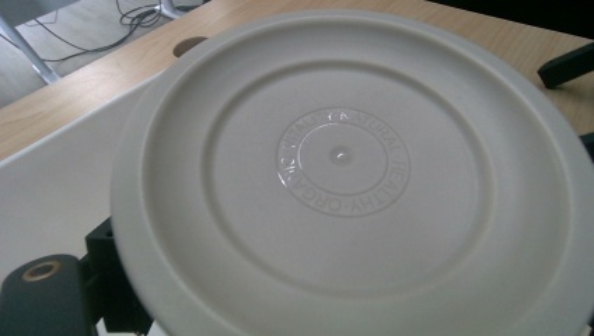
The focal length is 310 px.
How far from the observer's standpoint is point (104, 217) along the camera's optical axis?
0.617 feet

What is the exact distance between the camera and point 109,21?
1640 millimetres

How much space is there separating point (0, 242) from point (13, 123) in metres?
0.224

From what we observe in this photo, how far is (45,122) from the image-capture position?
30.6cm

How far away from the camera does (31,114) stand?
1.033 feet

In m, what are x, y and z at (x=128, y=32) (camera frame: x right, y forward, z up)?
(-0.871, 1.556, 0.699)

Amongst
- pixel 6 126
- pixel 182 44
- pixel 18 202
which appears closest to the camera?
pixel 18 202

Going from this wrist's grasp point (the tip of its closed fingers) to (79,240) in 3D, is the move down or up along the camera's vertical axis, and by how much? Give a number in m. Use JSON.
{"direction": "down", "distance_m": 0.036}

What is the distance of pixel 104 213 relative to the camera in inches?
7.36

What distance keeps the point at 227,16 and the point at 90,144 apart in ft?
1.043

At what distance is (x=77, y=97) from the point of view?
32.7 cm

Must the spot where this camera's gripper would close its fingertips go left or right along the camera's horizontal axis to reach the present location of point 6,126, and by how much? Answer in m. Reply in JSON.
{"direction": "left", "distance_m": 0.303}

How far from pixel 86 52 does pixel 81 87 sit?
146.2cm

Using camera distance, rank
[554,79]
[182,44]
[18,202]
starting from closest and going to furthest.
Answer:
1. [18,202]
2. [554,79]
3. [182,44]

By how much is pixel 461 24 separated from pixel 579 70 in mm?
139

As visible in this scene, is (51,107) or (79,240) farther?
(51,107)

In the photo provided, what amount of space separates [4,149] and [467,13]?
1.720ft

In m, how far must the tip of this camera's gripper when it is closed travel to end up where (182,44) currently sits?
0.348

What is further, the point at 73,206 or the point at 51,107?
the point at 51,107

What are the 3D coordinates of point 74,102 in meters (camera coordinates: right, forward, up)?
(-0.238, 0.322, 0.070)

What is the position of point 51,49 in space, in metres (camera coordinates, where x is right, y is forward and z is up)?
(-1.236, 1.515, 0.597)

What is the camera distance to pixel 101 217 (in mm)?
187

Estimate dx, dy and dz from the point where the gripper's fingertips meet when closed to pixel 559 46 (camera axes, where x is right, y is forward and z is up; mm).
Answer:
(265, 203, 135)

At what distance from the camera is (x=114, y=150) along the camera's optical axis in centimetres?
17.4

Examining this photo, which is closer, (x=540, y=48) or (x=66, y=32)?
(x=540, y=48)

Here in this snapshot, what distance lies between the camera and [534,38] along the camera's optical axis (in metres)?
0.330
